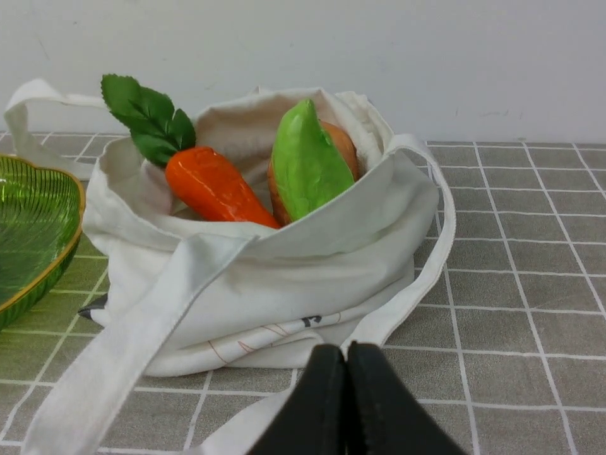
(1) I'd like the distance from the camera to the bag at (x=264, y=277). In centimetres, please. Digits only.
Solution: 30.2
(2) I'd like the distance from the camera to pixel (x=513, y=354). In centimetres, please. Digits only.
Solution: 33.0
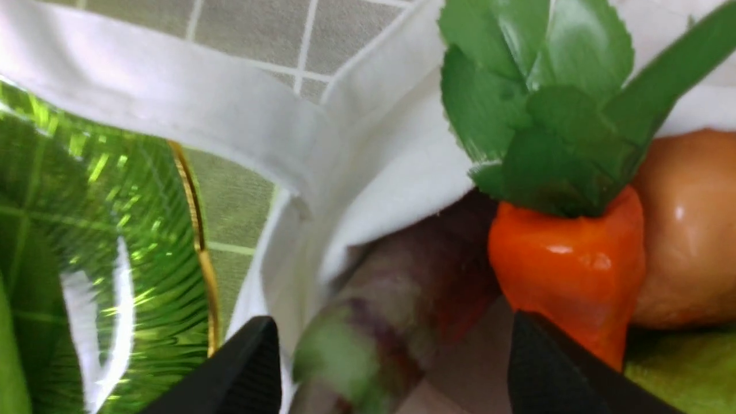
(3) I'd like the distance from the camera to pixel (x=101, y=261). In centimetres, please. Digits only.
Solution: 21.0
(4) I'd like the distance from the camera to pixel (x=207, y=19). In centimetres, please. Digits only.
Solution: 23.8
